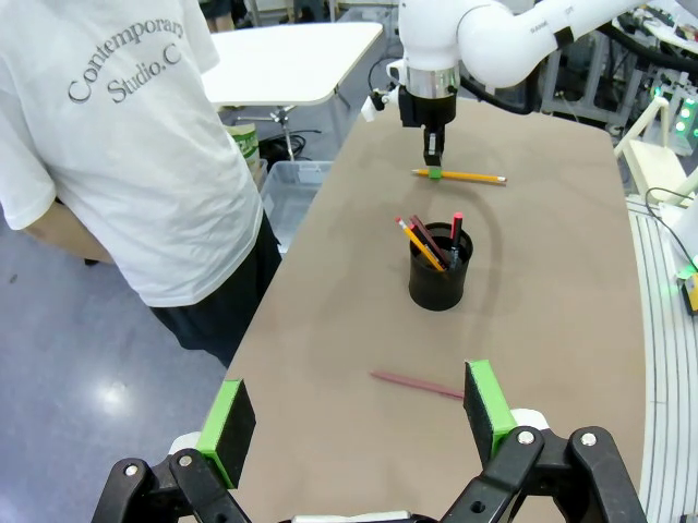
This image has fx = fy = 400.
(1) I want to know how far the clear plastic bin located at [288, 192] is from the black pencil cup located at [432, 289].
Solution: Roughly 169.1 cm.
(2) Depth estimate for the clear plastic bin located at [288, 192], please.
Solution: Roughly 209.6 cm.
